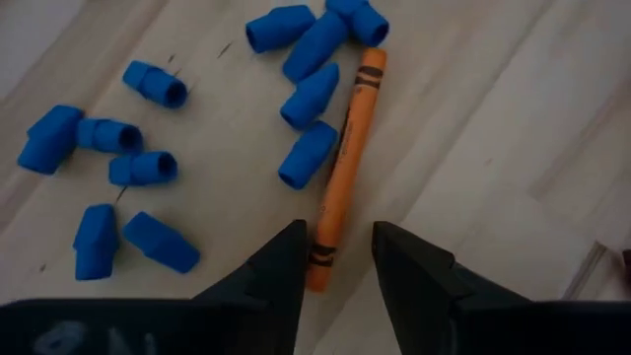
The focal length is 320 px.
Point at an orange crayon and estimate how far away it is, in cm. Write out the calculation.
Position in the image: (338, 195)
Edge pixels: (313, 290), (376, 48)
Size in pixels = sqrt((376 - 313)^2 + (290 - 48)^2) = 250 px
Physical size: about 7.2 cm
Distance from the camera = focal length * physical size / size in pixels = 320 * 7.2 / 250 = 9.2 cm
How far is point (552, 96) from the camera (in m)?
0.098
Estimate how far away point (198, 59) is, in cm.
9.4
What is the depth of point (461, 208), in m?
0.096
